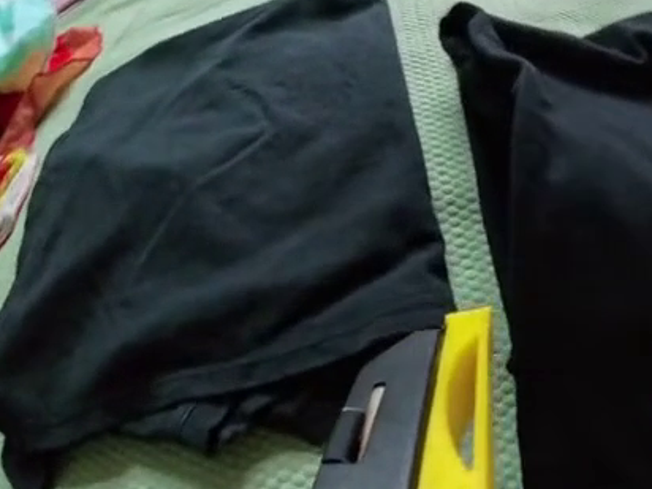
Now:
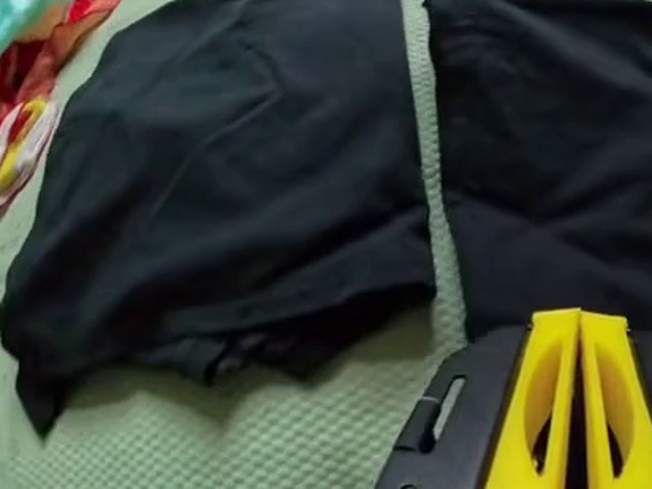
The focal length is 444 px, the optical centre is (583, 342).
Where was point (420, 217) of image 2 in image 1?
[435, 253]
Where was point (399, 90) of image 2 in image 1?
[401, 122]
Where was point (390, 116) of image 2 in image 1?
[393, 148]
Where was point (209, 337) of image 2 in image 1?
[209, 402]
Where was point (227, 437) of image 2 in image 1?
out of view
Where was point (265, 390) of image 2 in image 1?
[275, 458]
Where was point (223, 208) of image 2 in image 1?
[217, 255]
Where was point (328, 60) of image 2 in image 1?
[322, 95]
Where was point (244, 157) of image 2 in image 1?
[237, 199]
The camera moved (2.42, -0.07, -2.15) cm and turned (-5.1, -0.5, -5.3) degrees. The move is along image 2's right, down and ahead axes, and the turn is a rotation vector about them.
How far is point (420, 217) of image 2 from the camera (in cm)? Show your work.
In image 1: (435, 253)
Lens distortion: too large to triangulate
Depth by eye ≈ 23.5 cm
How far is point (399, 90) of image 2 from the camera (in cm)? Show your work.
In image 1: (401, 122)
Lens distortion: too large to triangulate
Depth by eye ≈ 24.4 cm
